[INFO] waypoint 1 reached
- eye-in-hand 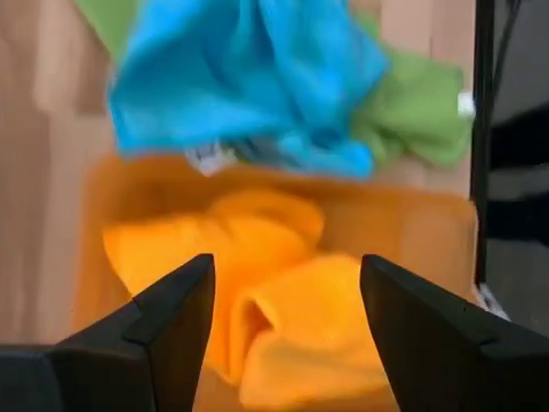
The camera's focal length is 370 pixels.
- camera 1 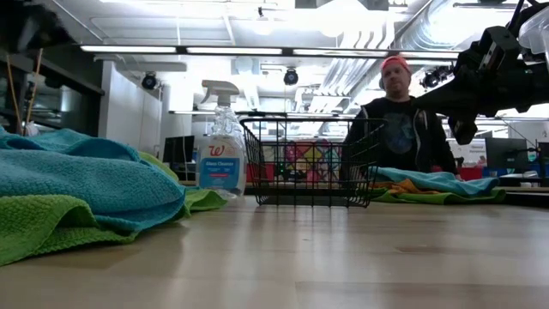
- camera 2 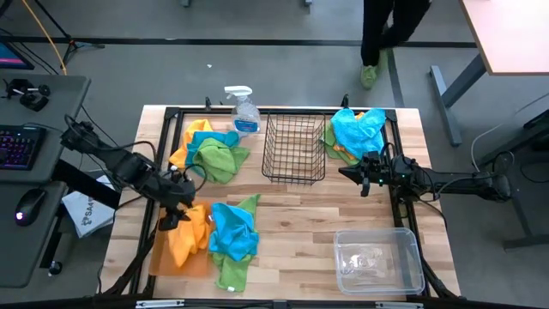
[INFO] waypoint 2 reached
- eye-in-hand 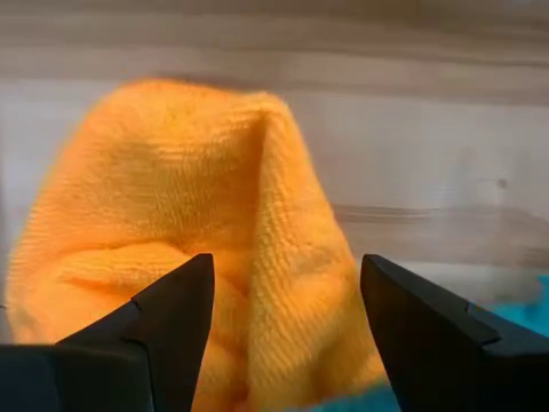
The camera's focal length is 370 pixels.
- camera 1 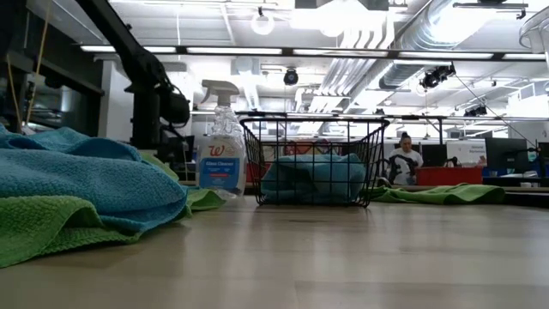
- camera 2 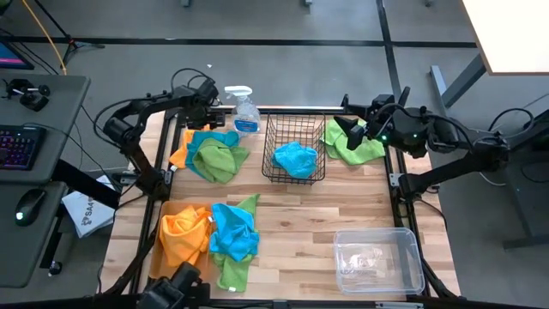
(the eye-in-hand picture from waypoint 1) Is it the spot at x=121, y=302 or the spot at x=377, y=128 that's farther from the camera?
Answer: The spot at x=377, y=128.
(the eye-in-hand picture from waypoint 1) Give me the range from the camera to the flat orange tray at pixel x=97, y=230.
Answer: Around 25.1 cm.
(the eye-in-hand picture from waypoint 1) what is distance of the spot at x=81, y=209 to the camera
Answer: Around 25.0 cm.
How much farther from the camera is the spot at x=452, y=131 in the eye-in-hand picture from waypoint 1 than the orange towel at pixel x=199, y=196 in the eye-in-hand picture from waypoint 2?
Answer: 20.8 cm.
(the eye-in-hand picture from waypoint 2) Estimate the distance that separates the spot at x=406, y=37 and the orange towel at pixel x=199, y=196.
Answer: Around 8.8 cm.
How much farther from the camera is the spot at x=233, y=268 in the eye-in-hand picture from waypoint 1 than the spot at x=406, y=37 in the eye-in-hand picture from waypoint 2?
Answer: 9.2 cm.
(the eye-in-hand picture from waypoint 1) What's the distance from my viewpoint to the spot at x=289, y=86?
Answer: Around 24.4 cm.
